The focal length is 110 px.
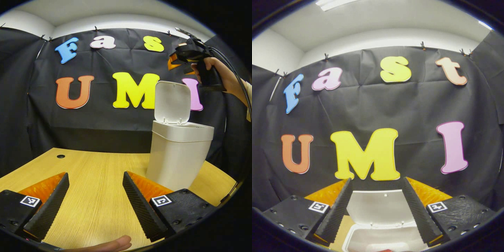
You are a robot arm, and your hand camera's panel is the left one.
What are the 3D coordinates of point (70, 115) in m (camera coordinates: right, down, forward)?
(-0.367, -0.082, 0.678)

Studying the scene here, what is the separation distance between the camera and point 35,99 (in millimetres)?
601

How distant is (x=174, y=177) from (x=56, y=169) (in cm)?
48.5

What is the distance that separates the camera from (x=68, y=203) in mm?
219

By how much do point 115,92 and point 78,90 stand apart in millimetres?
263

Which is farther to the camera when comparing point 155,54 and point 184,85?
point 155,54

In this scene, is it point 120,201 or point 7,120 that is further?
point 7,120

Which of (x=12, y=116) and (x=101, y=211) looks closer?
(x=101, y=211)

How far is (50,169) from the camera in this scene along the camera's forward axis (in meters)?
0.39

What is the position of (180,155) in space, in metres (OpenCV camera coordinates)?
(0.163, 0.092, 0.285)

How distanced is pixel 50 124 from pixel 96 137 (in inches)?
13.43

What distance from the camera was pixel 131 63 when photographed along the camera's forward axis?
0.72 meters

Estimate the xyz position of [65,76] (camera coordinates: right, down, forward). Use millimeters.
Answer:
(-411, -421, 655)

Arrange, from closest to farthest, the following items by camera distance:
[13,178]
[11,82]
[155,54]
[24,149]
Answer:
[13,178]
[11,82]
[24,149]
[155,54]

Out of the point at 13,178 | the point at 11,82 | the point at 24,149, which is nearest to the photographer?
the point at 13,178

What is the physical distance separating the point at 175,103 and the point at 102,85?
50.5 cm

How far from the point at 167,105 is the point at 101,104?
1.450 ft

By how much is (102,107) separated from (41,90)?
19.26 inches

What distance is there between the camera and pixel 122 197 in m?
0.30

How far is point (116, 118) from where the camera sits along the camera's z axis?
2.396 feet

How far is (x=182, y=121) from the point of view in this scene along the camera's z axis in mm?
455

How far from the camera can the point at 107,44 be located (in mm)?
692

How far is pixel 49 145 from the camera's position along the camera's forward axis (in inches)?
26.01
